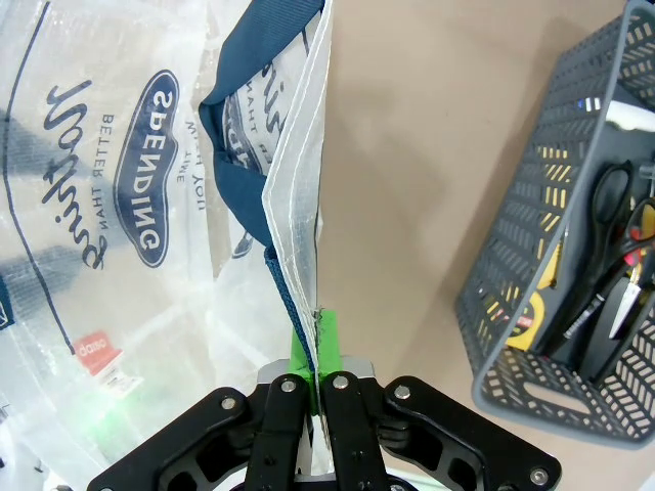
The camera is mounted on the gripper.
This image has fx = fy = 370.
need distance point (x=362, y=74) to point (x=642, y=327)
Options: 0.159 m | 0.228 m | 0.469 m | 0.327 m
0.327 m
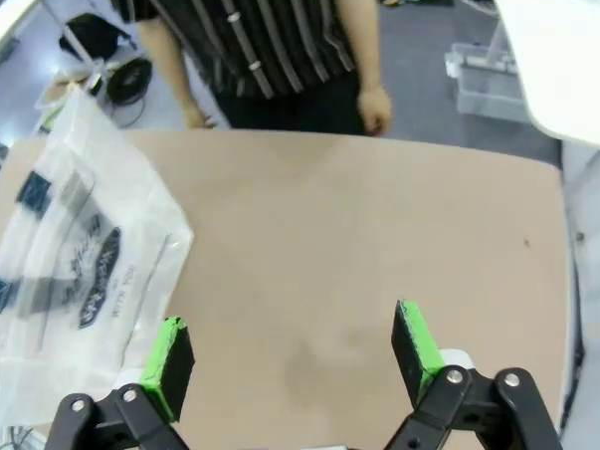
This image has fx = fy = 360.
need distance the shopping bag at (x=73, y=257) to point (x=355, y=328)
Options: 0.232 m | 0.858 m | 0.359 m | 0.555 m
0.359 m
